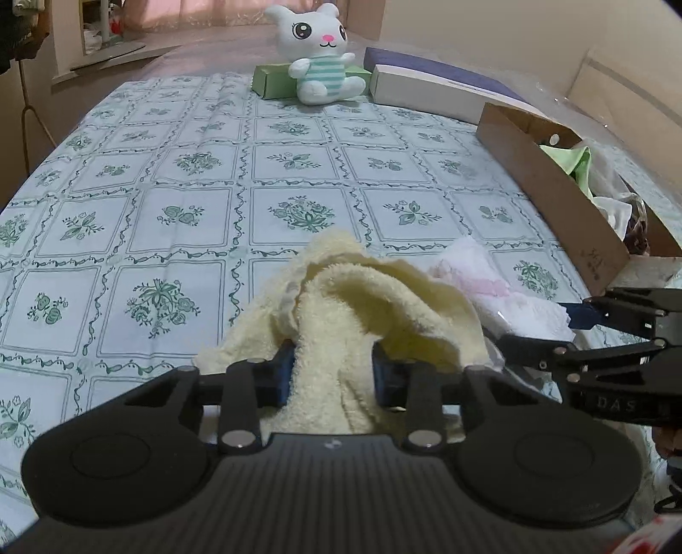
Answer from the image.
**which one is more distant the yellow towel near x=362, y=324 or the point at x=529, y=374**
The point at x=529, y=374.

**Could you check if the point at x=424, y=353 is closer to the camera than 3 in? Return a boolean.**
False

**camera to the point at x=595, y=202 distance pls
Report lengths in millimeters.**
335 mm.

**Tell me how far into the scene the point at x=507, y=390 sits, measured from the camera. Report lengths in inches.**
3.1 in.

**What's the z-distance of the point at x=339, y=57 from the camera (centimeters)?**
41.0 cm.

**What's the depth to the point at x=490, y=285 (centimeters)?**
19.2 cm.

